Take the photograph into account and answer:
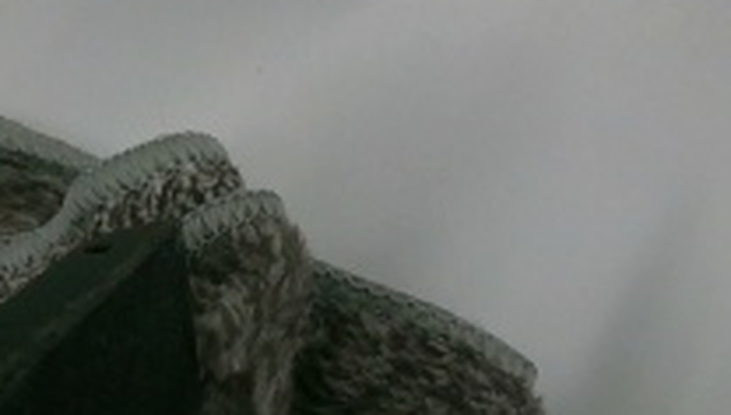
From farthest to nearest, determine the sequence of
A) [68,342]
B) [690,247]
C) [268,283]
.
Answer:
[690,247]
[268,283]
[68,342]

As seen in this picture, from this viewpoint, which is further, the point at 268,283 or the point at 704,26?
the point at 704,26

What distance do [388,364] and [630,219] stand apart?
0.07 metres

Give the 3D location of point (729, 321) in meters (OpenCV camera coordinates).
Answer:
(0.081, 0.026, 0.161)

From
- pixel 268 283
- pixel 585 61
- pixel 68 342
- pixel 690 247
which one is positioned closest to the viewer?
pixel 68 342

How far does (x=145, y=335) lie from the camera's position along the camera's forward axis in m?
0.09

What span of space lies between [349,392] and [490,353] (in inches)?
1.03

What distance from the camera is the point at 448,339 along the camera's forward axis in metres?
0.14

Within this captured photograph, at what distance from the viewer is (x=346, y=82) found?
0.630ft

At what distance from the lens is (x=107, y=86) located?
194 millimetres

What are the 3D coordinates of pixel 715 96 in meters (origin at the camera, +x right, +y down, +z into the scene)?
(0.090, -0.029, 0.186)

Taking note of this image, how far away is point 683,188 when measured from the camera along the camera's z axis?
175 mm

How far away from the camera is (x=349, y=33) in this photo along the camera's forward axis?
19.8cm

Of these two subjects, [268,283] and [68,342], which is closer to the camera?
[68,342]

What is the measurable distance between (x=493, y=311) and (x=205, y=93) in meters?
0.09

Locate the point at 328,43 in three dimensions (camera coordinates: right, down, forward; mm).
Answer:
(-9, -42, 197)

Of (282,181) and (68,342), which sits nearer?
(68,342)

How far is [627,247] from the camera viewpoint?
170 mm

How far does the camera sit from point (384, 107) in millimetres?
188

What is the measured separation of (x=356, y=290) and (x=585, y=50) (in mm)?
99

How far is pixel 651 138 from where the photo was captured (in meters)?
0.18

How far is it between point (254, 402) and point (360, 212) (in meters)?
0.08
